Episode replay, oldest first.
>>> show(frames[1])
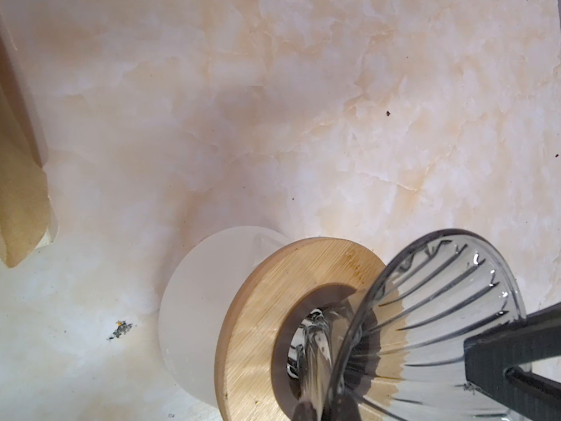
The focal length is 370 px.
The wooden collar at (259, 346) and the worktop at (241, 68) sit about 17.4 centimetres from each other.
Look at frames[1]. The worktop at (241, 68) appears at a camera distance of 25.3 centimetres.
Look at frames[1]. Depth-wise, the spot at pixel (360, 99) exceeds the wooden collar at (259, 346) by 14.9 centimetres.
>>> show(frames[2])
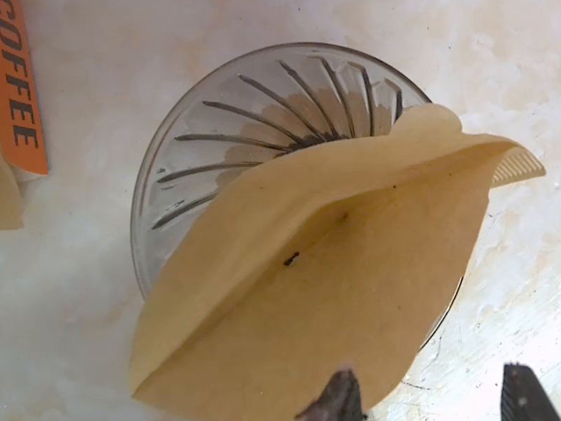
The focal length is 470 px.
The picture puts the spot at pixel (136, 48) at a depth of 33.1 centimetres.
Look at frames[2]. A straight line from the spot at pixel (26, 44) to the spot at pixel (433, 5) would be 25.6 centimetres long.
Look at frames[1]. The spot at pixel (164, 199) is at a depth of 23.1 centimetres.
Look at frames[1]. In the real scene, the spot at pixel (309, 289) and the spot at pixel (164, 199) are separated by 11.3 centimetres, point to point.
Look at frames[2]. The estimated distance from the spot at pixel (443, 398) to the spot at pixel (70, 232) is 25.6 centimetres.
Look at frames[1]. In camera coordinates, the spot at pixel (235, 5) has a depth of 25.1 centimetres.
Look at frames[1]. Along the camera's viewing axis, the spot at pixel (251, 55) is 25.6 centimetres out.
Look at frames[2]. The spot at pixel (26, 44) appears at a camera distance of 34.0 centimetres.
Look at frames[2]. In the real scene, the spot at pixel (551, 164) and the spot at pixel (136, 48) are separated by 28.1 centimetres, point to point.
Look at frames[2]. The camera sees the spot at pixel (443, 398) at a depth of 31.1 centimetres.
